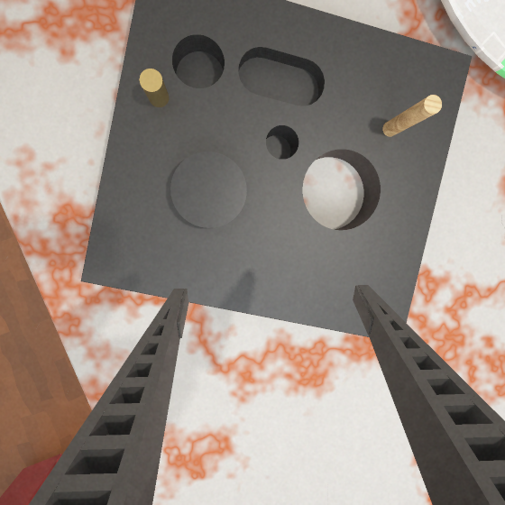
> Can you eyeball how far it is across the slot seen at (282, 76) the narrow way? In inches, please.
around 1.2 inches
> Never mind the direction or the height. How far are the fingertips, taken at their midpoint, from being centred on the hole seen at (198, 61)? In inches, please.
around 5.2 inches
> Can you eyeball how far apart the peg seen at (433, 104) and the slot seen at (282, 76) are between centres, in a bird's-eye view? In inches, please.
around 3.1 inches
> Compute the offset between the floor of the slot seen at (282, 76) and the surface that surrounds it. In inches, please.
around 0.5 inches
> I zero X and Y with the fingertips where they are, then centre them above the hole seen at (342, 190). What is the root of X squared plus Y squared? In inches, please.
around 3.1 inches
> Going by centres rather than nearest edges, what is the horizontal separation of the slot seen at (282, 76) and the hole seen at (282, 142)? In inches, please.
around 1.6 inches
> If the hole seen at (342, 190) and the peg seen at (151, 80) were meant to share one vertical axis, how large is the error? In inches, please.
around 5.2 inches
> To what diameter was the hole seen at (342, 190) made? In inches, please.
around 2.1 inches
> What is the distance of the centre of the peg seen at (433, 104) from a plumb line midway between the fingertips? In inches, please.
around 5.2 inches
